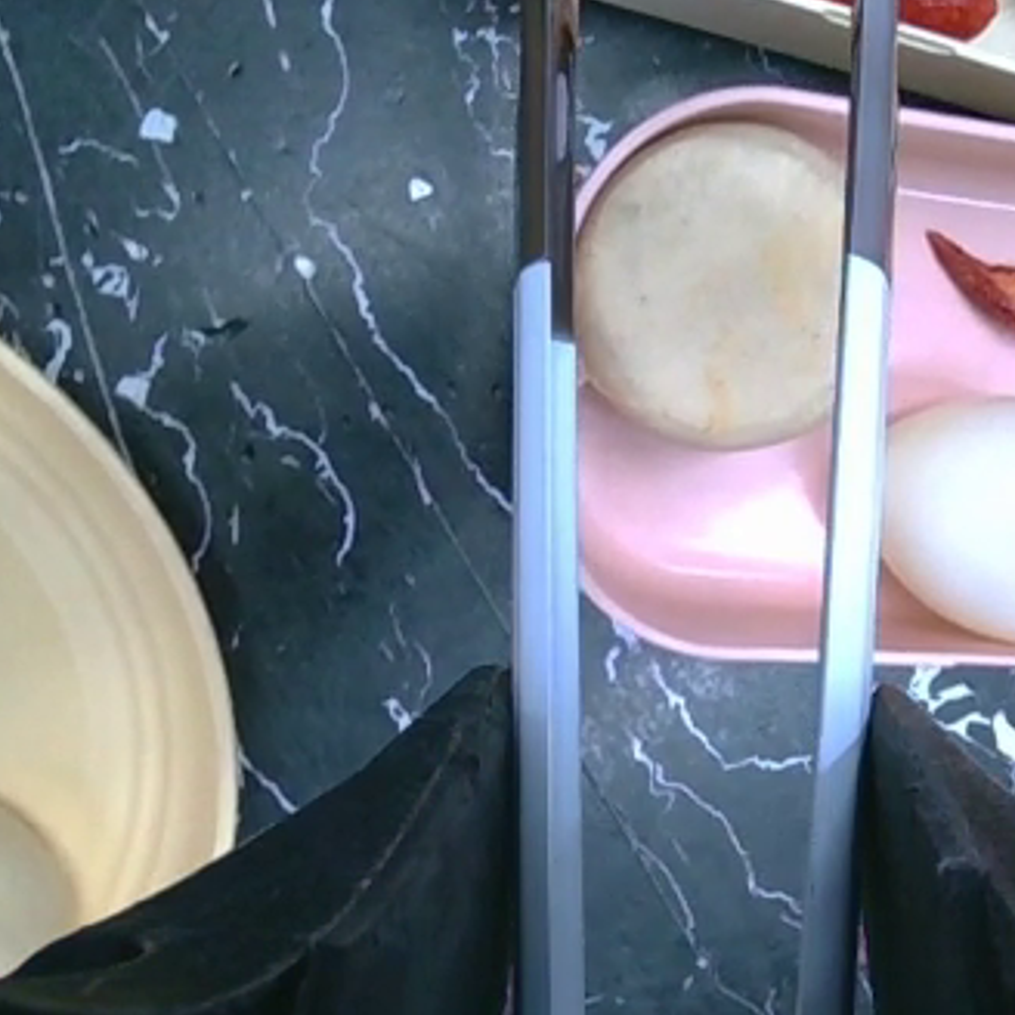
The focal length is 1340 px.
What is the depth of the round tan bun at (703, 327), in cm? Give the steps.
True span ~ 5.6 cm
Opposite edges: (697, 445), (716, 120)
Apparent span = sqrt((716 - 697)**2 + (445 - 120)**2) = 326 px
Depth = focal length * true span / apparent span = 1340 * 5.6 / 326 = 23.0 cm
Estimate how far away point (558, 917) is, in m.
0.130
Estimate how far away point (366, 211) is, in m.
0.259
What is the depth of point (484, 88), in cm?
26.0
